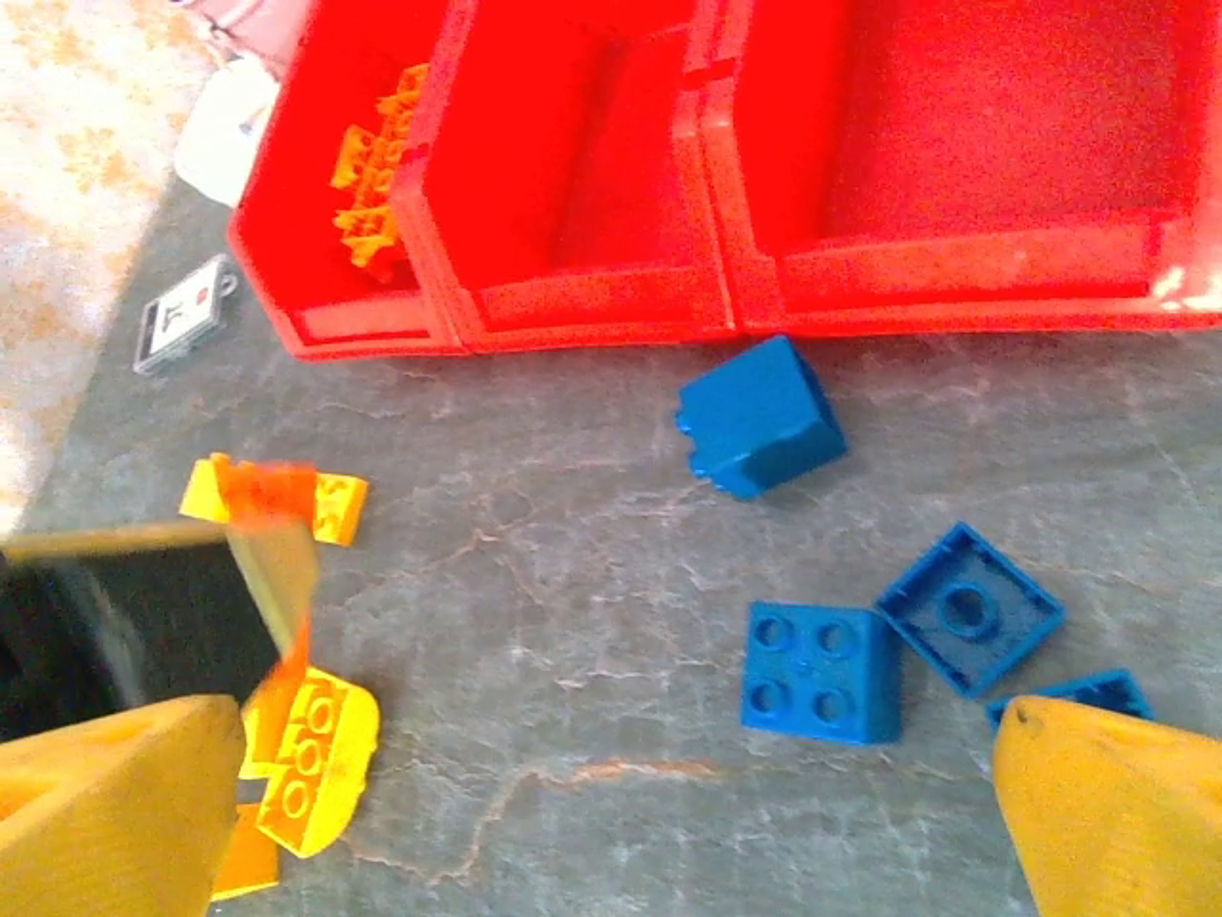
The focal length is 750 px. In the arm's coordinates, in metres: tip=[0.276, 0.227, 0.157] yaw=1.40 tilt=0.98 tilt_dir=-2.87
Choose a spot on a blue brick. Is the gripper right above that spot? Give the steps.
Blue brick: pixel (821, 673)
Spot straight below the gripper: (857, 745)
Error right in the image ≈ -0.007 m
Error up in the image ≈ 0.017 m
Image right, in the arm's axes = (cos(yaw), sin(yaw)) = (cos(1.40), sin(1.40)) = (0.170, 0.985)
Image up, in the arm's axes = (-sin(yaw), cos(yaw)) = (-0.985, 0.170)
Move = error right × image right + error up × image up = -0.007 × (0.170, 0.985) + 0.017 × (-0.985, 0.170) = (-0.018, -0.004) m
Goal = tip + move = (0.276, 0.227) + (-0.018, -0.004) = (0.258, 0.223) m
Length of the move = √((-0.018)² + (-0.004)²) = 0.018 m
Lined up (within 0.02 m)? 0.018 < 0.02, so yes
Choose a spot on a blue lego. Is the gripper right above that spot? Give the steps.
Blue lego: pixel (1114, 688)
Spot straight below the gripper: (857, 745)
Error right in the image ≈ 0.053 m
Error up in the image ≈ 0.011 m
Image right, in the arm's axes = (cos(yaw), sin(yaw)) = (cos(1.40), sin(1.40)) = (0.170, 0.985)
Image up, in the arm's axes = (-sin(yaw), cos(yaw)) = (-0.985, 0.170)
Move = error right × image right + error up × image up = 0.053 × (0.170, 0.985) + 0.011 × (-0.985, 0.170) = (-0.002, 0.054) m
Goal = tip + move = (0.276, 0.227) + (-0.002, 0.054) = (0.274, 0.281) m
Length of the move = √((-0.002)² + 0.054²) = 0.054 m
Lined up (within 0.02 m)? 0.054 ≥ 0.02, so no
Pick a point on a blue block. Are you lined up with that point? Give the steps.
Blue block: pixel (757, 419)
Spot straight below the gripper: (857, 745)
Error right in the image ≈ -0.021 m
Error up in the image ≈ 0.091 m
Image right, in the arm's axes = (cos(yaw), sin(yaw)) = (cos(1.40), sin(1.40)) = (0.170, 0.985)
Image up, in the arm's axes = (-sin(yaw), cos(yaw)) = (-0.985, 0.170)
Move = error right × image right + error up × image up = -0.021 × (0.170, 0.985) + 0.091 × (-0.985, 0.170) = (-0.093, -0.005) m
Goal = tip + move = (0.276, 0.227) + (-0.093, -0.005) = (0.183, 0.222) m
Length of the move = √((-0.093)² + (-0.005)²) = 0.093 m
Lined up (within 0.02 m)? 0.093 ≥ 0.02, so no
